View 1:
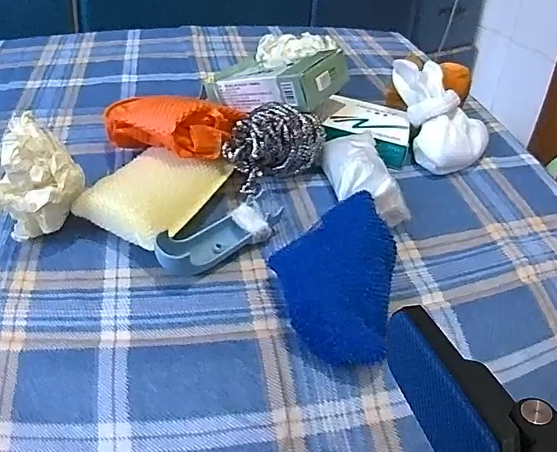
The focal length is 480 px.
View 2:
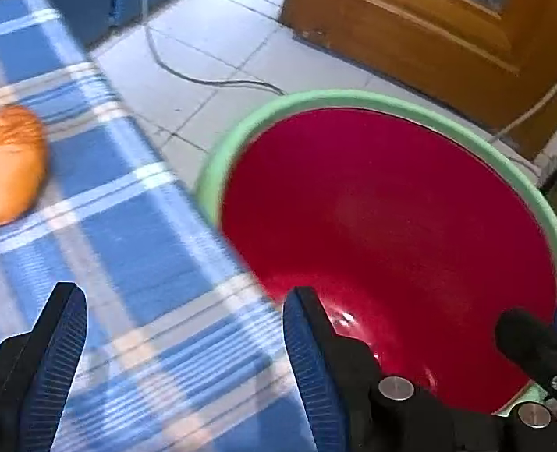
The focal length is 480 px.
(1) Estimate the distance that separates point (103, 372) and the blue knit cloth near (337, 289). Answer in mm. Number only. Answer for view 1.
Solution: 101
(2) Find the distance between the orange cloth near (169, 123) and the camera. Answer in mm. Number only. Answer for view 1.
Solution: 251
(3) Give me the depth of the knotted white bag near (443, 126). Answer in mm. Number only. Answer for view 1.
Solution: 306
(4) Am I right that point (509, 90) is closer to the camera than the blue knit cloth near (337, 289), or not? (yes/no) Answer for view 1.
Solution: no
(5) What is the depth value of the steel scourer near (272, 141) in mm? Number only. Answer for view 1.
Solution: 262
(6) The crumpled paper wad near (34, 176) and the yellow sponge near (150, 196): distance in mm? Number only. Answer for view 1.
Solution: 59
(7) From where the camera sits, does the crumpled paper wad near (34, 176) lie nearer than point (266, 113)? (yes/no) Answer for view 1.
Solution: yes
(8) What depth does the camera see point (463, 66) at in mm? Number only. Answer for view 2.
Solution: 1162
